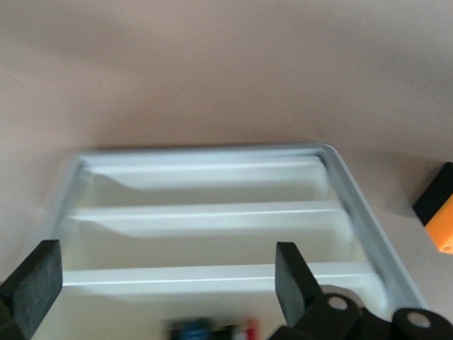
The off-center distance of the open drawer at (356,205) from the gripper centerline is 0.157m to the right.
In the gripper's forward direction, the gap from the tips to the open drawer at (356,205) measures 0.156m.
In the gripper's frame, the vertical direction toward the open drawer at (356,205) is down.
